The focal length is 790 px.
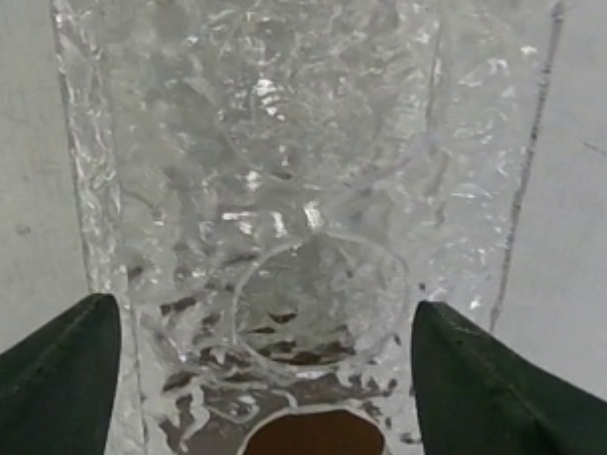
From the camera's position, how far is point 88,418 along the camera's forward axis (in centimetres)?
12.7

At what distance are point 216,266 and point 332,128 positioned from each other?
0.115 ft

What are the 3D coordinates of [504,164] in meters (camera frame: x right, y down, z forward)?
(0.038, -0.012, 0.148)

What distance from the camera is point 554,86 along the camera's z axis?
0.723ft

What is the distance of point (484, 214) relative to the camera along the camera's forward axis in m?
0.154

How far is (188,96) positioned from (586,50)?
132 millimetres

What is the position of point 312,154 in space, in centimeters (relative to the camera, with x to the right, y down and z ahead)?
(0.2, -1.3, 13.8)

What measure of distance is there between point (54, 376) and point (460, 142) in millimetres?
81

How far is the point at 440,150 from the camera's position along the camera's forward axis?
14.3 centimetres

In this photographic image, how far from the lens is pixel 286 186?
0.141m

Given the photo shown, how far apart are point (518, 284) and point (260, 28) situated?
16.3cm

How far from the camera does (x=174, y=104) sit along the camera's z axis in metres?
0.130

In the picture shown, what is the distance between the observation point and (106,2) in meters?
0.120

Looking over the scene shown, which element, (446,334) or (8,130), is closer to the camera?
(446,334)

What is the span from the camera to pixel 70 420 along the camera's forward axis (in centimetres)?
11.5

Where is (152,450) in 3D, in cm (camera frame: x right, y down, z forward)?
(-3.3, 4.9, 17.2)

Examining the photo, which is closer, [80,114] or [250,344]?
[250,344]

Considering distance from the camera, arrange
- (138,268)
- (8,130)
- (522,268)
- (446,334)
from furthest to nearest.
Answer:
(522,268)
(8,130)
(138,268)
(446,334)

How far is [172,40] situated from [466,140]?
56 millimetres

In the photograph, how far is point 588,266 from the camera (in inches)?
10.23

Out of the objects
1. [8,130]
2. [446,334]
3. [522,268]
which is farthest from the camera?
[522,268]

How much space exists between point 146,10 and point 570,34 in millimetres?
134

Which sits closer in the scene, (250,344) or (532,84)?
(532,84)
